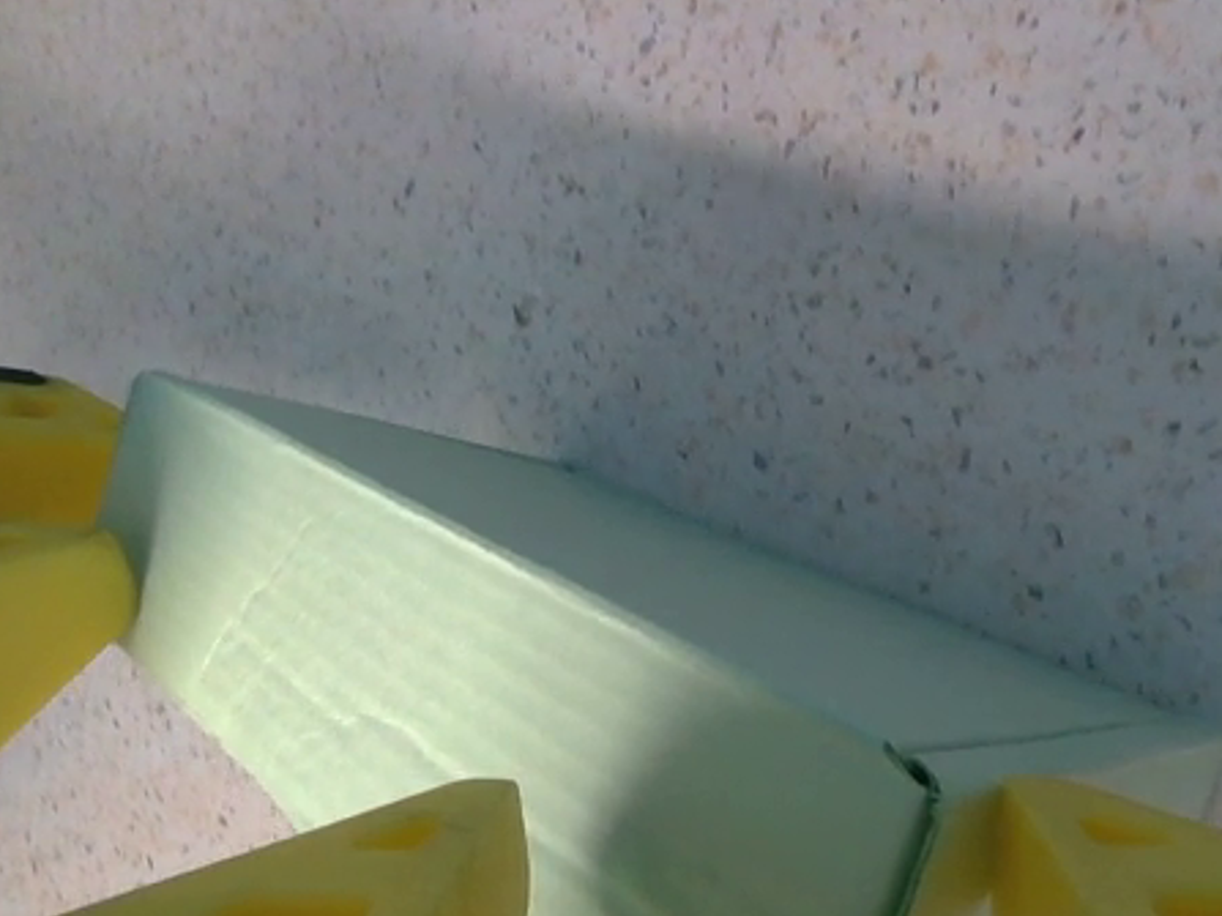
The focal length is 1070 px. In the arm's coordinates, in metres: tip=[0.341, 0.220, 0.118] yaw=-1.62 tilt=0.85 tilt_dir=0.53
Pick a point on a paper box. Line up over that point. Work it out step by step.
Paper box: at (758, 750)
Spot straight below the gripper: (749, 832)
Gap right in the image ~ 0.002 m
Gap up in the image ~ 0.007 m
Image right, in the arm's axes = (cos(yaw), sin(yaw)) = (cos(-1.62), sin(-1.62)) = (-0.049, -0.999)
Image up, in the arm's axes = (-sin(yaw), cos(yaw)) = (0.999, -0.049)
Move = gap right * image right + gap up * image up = 0.002 * (-0.049, -0.999) + 0.007 * (0.999, -0.049) = (0.007, -0.002) m
New position = tip + move = (0.341, 0.220) + (0.007, -0.002) = (0.348, 0.218) m
Distance to move = sqrt(0.007**2 + (-0.002)**2) = 0.007 m
Already lined up (within 0.02 m)? 0.007 < 0.02, so yes
